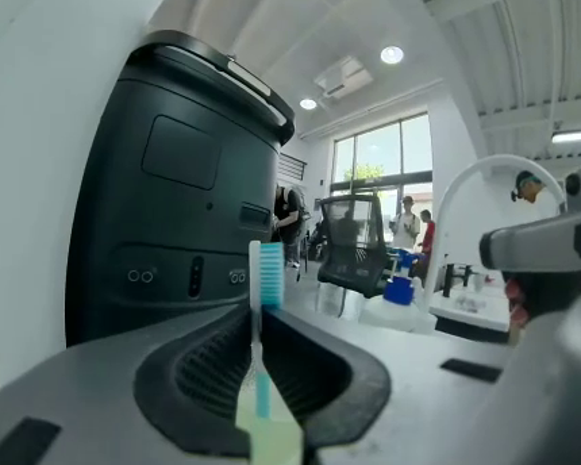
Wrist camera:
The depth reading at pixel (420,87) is three hundred ninety-five centimetres.
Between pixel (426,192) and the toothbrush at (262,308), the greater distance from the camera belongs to pixel (426,192).
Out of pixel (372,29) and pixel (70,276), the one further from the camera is pixel (372,29).
